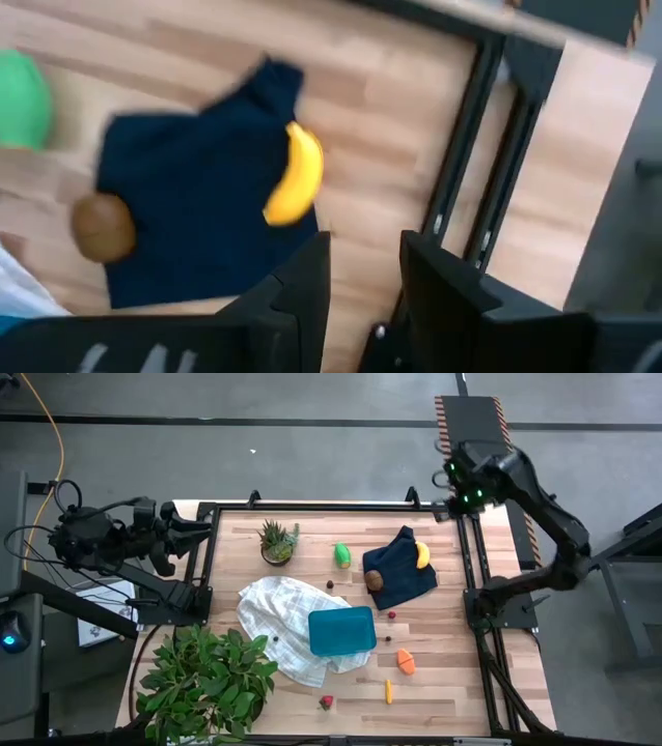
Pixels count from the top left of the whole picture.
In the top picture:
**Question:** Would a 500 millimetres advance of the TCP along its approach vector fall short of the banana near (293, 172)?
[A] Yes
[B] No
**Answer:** B

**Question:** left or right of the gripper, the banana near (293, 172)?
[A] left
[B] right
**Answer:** A

